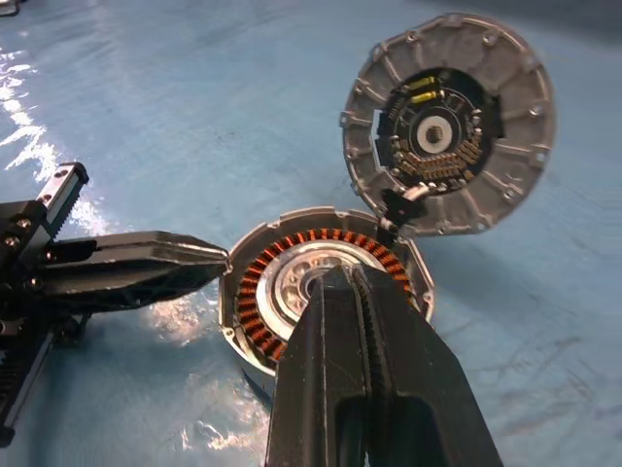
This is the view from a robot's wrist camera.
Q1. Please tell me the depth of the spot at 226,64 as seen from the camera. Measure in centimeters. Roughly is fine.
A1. 42 centimeters

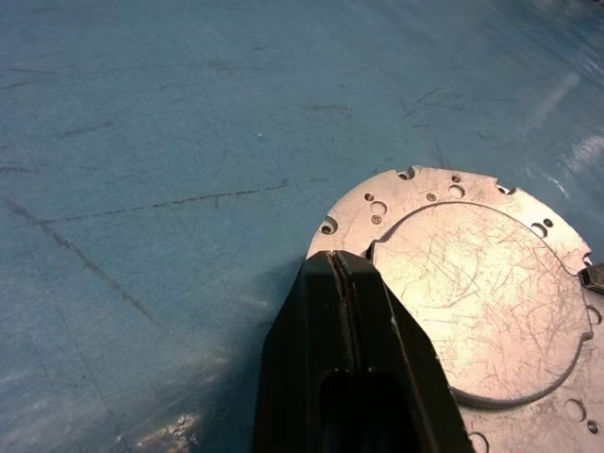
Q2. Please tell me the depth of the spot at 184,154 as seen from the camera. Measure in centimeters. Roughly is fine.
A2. 16 centimeters

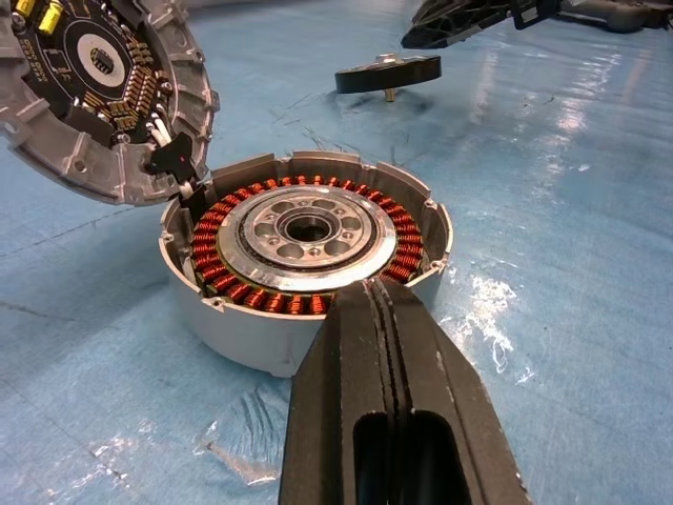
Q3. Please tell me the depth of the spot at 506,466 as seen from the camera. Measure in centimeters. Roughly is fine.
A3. 6 centimeters

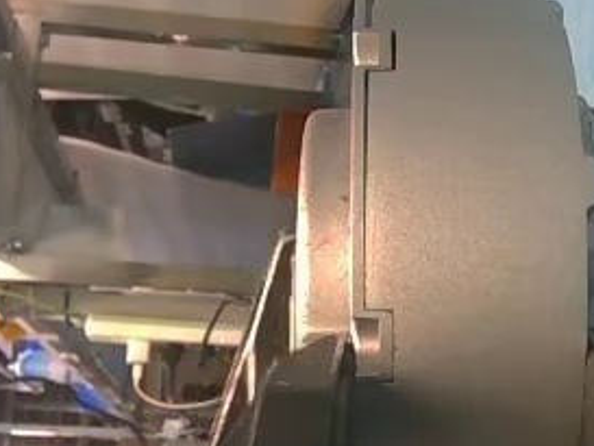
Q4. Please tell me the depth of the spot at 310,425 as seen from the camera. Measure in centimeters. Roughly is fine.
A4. 7 centimeters

